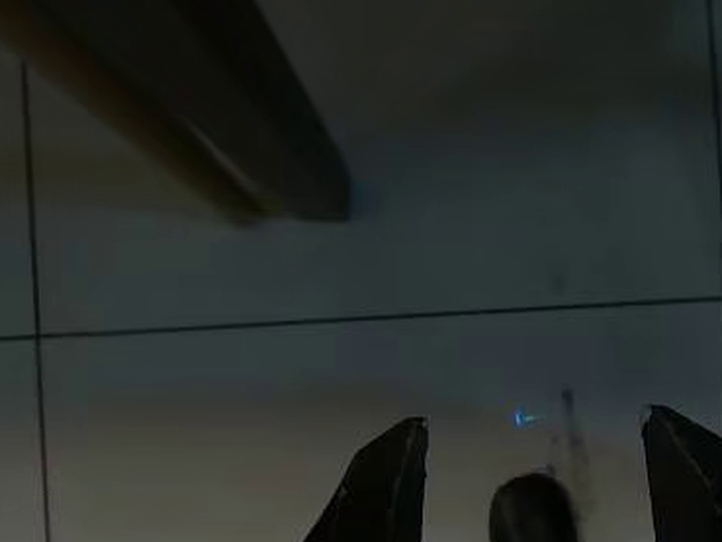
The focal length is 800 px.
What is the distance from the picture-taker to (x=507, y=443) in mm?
639

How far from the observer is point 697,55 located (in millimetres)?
663

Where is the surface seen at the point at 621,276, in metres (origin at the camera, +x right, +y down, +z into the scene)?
(0.216, 0.005, 0.644)

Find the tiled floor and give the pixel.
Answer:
(227, 435)

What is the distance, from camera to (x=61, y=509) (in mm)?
670

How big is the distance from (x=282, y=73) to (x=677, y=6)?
45.2cm

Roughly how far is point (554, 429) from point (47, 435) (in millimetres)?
416

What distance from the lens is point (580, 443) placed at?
24.93 inches

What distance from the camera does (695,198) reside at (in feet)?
2.120

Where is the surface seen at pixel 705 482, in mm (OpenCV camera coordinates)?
(38, 23, 82)

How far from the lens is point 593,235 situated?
0.651 m

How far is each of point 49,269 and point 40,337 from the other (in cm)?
5.7

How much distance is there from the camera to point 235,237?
0.679m

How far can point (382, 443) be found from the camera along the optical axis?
101 mm

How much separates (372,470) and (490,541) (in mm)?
584
